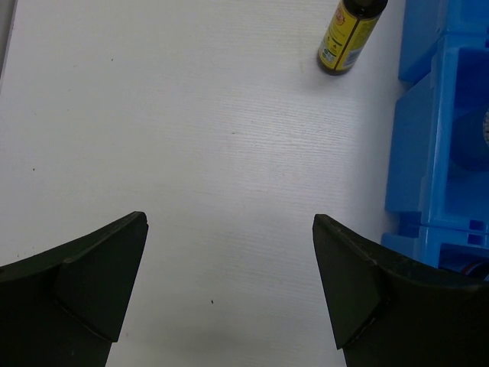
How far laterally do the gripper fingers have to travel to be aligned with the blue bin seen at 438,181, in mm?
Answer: Right: 158 millimetres
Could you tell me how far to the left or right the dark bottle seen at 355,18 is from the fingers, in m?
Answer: Right: 0.105 metres
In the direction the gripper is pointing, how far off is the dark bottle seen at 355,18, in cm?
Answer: 19.3 centimetres
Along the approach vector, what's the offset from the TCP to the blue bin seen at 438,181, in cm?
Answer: 6.6 centimetres
